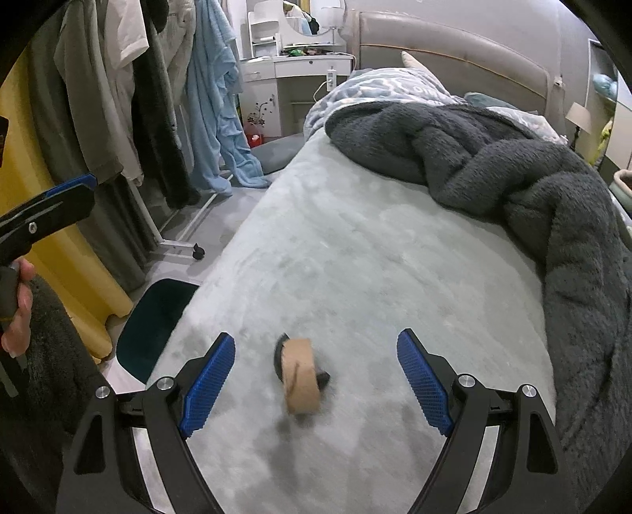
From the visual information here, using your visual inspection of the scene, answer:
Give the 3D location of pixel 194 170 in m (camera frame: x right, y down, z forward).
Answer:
(-0.608, -0.484, 1.050)

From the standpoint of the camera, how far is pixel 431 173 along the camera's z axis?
0.320m

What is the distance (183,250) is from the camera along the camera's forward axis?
36.37 inches

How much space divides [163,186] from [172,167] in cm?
7.7

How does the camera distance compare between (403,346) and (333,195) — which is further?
(333,195)

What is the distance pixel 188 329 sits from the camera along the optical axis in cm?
21.1

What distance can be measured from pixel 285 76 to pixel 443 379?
5.528 feet

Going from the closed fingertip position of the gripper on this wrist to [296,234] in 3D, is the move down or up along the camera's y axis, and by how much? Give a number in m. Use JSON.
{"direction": "up", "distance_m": 0.074}

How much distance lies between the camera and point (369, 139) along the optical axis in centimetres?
35.0

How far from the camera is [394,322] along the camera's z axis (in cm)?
20.0

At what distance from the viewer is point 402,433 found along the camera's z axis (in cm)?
13.6

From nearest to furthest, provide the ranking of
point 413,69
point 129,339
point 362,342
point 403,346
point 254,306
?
point 403,346
point 362,342
point 254,306
point 129,339
point 413,69

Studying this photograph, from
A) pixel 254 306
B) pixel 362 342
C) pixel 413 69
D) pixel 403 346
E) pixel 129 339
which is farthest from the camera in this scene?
pixel 413 69

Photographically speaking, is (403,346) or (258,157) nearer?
(403,346)

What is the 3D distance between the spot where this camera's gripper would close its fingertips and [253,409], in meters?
0.088

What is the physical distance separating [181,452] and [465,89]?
1.875m

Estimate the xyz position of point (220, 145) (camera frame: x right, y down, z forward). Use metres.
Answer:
(-0.466, -0.594, 1.024)

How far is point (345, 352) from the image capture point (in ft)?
0.605

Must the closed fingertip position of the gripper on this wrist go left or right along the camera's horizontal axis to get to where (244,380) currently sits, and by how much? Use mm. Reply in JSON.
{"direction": "left", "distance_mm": 57}

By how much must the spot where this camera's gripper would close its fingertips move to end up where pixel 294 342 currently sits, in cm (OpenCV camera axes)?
(-1.5, 1.4, 2.4)

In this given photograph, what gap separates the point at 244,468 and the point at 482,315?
0.810ft

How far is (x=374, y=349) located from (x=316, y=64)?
159.1cm

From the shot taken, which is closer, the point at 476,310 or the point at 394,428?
the point at 394,428

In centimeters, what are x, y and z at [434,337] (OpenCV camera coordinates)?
(10.4, 6.1, 18.8)

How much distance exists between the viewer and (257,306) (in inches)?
8.60

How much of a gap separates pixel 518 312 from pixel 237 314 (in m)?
0.294

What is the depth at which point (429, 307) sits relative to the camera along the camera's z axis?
20.8 centimetres
